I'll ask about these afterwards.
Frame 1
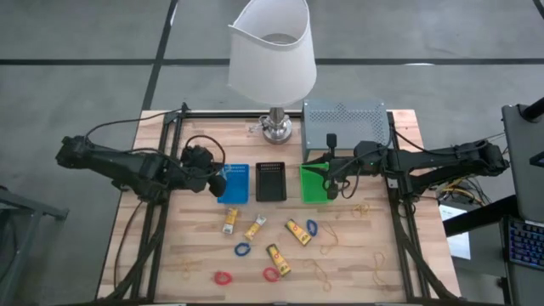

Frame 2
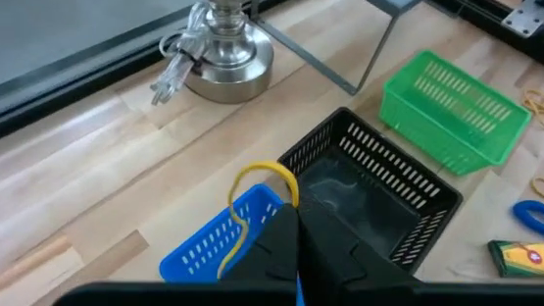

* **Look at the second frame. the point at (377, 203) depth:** 35.3 cm
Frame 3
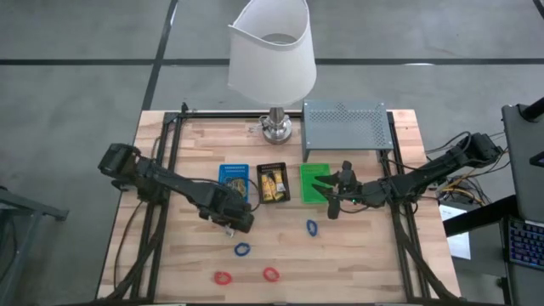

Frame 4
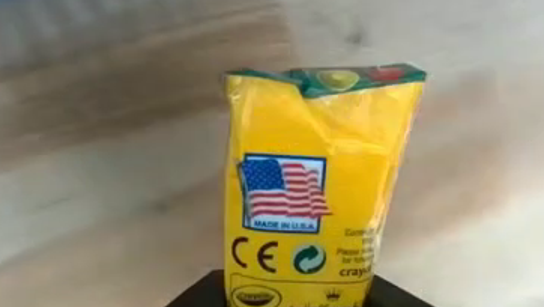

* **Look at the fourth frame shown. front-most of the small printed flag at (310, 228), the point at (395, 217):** the small printed flag at (310, 228)
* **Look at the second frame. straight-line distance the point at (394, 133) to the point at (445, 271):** 17.5 cm
